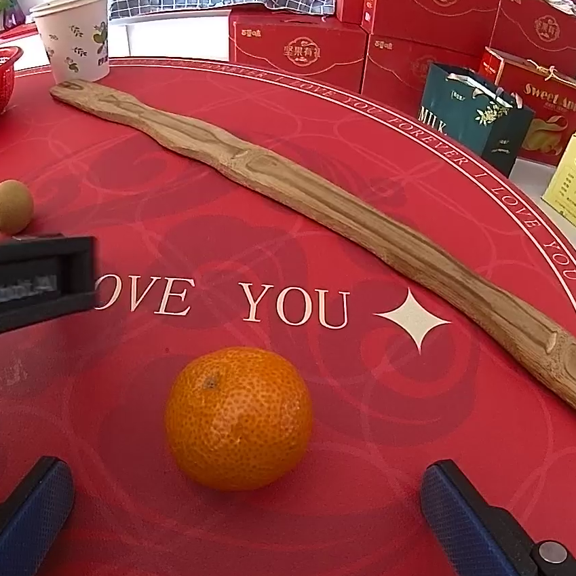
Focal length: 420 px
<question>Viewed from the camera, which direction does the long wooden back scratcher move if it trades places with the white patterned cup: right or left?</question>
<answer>Left.</answer>
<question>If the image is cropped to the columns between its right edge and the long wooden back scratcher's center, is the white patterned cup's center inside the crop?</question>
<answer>No.</answer>
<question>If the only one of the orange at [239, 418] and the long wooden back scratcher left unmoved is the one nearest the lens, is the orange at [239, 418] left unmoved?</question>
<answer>Yes.</answer>
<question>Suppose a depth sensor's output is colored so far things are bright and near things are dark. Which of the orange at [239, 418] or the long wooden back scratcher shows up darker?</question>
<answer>The orange.</answer>
